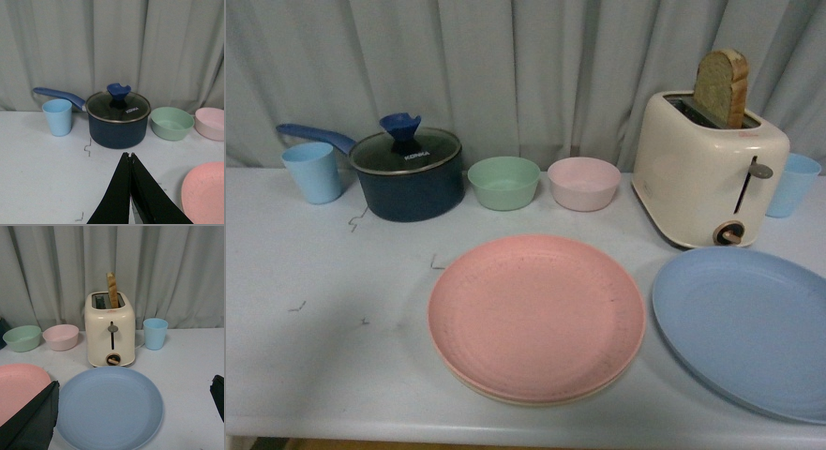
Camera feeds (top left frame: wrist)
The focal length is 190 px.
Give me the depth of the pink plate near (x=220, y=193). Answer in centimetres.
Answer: 35.9
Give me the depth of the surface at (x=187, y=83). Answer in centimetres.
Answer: 55.6
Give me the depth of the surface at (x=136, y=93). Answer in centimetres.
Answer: 54.5
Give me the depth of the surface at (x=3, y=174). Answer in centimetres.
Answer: 40.0
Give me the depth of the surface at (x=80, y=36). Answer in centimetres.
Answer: 46.8
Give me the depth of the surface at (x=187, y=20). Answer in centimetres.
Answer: 44.3
